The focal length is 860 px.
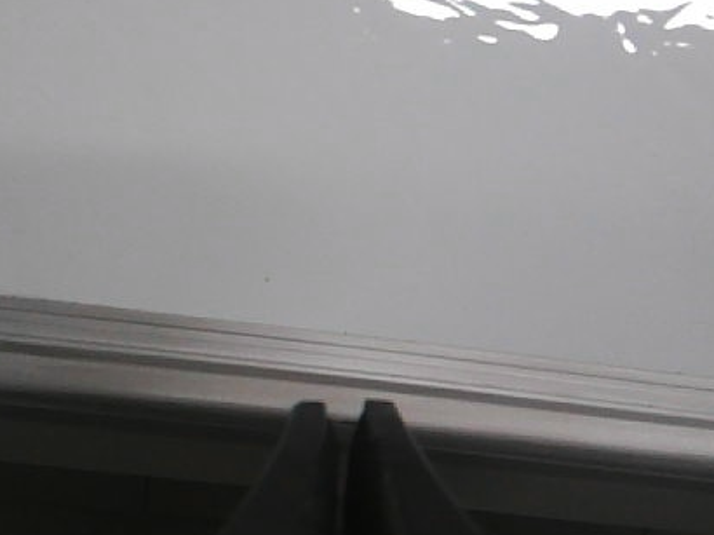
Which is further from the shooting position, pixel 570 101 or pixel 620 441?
pixel 570 101

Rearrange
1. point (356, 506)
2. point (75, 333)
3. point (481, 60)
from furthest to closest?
point (481, 60) → point (75, 333) → point (356, 506)

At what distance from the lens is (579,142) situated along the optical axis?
21.9 centimetres

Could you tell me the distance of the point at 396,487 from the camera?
3.56 inches

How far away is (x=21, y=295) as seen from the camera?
19.0cm

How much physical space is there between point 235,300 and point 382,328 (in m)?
0.03

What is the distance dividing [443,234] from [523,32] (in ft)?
0.19

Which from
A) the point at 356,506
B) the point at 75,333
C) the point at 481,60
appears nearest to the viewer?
the point at 356,506

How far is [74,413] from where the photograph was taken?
17.8 cm

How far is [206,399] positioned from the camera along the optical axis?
180 mm

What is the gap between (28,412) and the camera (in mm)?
177

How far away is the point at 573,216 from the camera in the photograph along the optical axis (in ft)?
0.70

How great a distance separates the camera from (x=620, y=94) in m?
0.22

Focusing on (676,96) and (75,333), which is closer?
(75,333)

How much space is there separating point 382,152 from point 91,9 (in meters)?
0.08

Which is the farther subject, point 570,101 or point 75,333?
point 570,101

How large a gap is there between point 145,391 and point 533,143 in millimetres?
111

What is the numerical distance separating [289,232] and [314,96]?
0.109 feet

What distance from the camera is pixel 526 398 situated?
0.20 meters

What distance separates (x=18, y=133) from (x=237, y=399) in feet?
0.26

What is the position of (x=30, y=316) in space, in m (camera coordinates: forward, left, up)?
(0.188, 0.071, -0.011)

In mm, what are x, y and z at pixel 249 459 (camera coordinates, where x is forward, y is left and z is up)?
(185, 23, -41)

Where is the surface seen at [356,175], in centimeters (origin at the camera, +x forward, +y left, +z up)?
(20.1, 0.0, 2.2)
